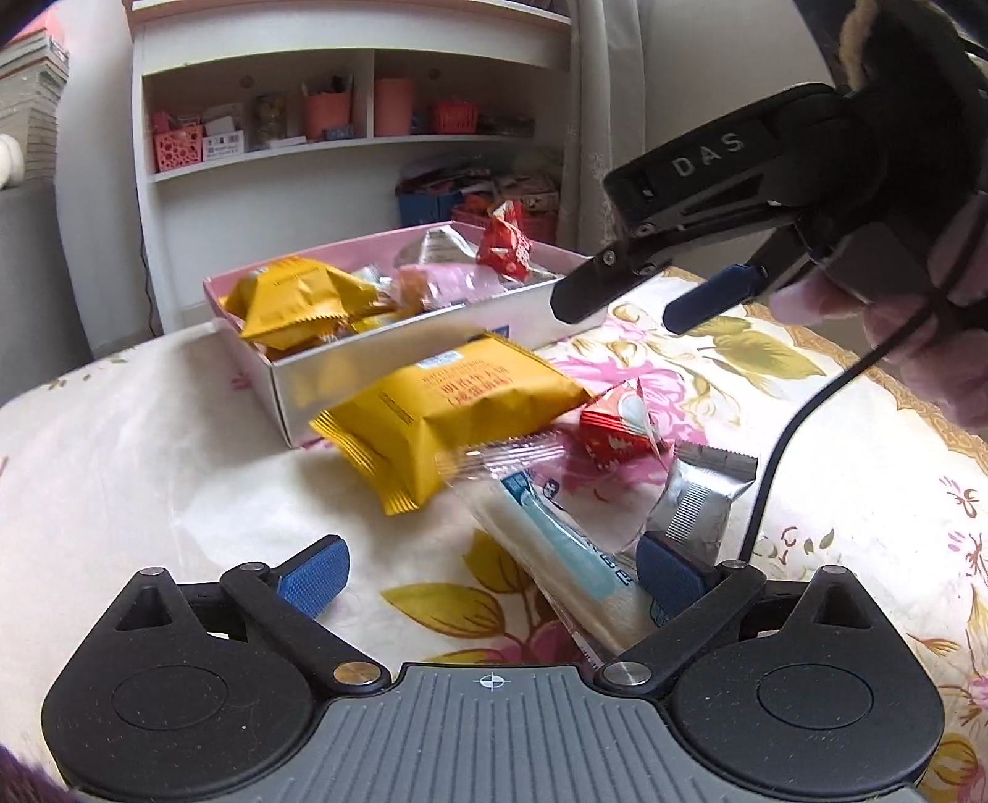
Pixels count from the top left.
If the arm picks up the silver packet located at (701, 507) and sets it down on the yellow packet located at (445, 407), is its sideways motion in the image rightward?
No.
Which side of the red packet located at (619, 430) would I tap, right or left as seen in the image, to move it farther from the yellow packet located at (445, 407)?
Left.
